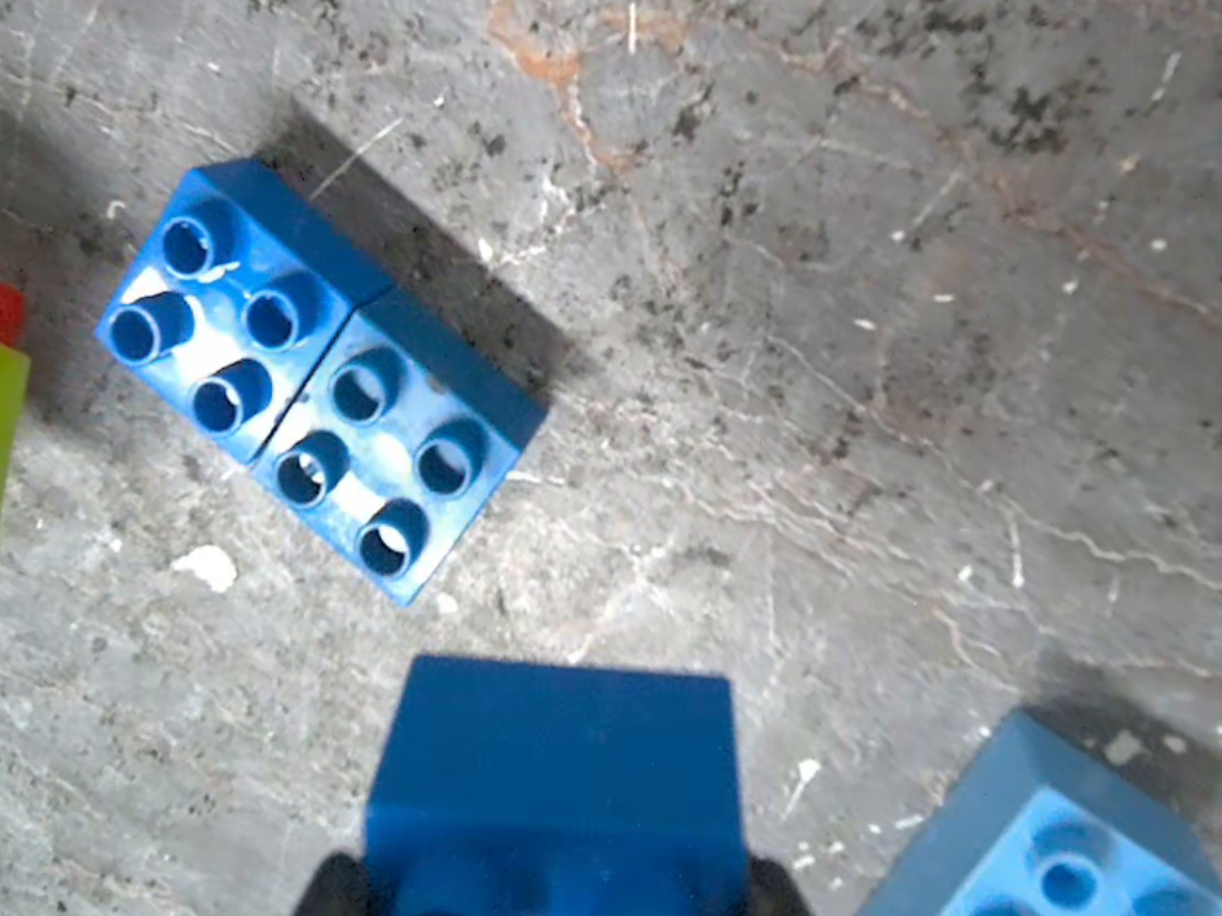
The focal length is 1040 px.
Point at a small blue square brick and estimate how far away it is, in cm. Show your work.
Location: (247, 281)
Opposite edges: (160, 392), (307, 206)
Size in pixels = √((307 - 160)² + (392 - 206)²) = 237 px
Physical size ≈ 3.5 cm
Distance = focal length · physical size / size in pixels = 1040 · 3.5 / 237 = 15.4 cm
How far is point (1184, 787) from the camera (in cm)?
16.2
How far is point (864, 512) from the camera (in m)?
0.163
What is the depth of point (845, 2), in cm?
14.9
